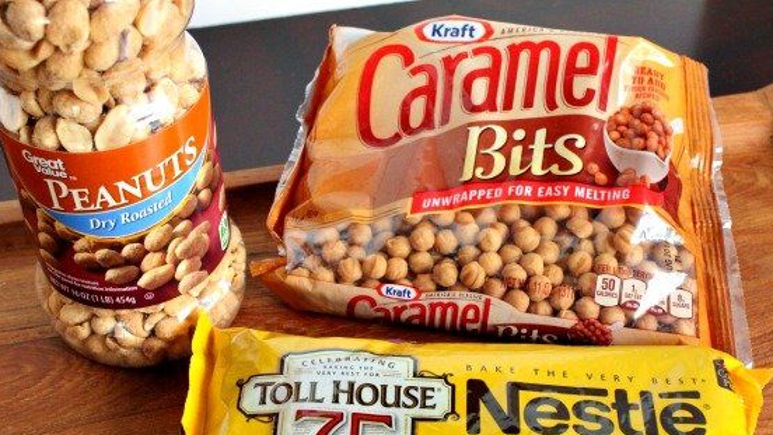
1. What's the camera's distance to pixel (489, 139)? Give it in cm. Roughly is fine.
The camera is 66 centimetres from pixel (489, 139).
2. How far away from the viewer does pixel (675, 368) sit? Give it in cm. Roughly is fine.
About 60 centimetres.
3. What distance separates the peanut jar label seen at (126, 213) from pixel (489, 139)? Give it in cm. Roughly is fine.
Looks like 17 centimetres.
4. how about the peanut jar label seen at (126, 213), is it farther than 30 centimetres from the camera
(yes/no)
yes
